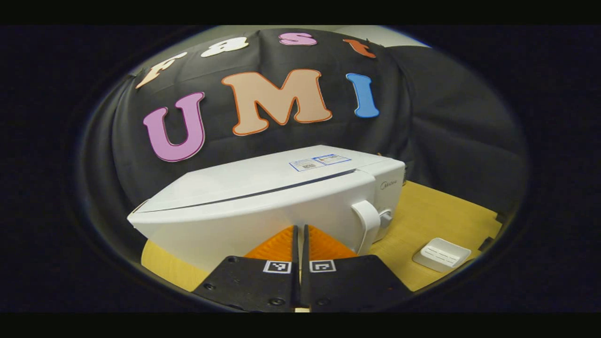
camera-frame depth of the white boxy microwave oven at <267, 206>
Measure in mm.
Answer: ~130 millimeters
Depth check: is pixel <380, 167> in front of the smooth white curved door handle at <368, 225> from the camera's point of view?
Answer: nope
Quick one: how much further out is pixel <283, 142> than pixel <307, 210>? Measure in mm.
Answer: ~359 millimeters
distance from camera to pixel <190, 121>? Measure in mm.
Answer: ~370 millimeters
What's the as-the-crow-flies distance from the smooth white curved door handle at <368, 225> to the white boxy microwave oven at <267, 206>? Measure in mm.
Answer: ~106 millimeters
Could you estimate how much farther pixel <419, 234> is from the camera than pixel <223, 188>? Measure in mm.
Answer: ~67 millimeters
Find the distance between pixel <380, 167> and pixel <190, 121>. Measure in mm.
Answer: ~540 millimeters
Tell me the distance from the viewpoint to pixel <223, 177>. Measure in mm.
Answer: ~235 millimeters
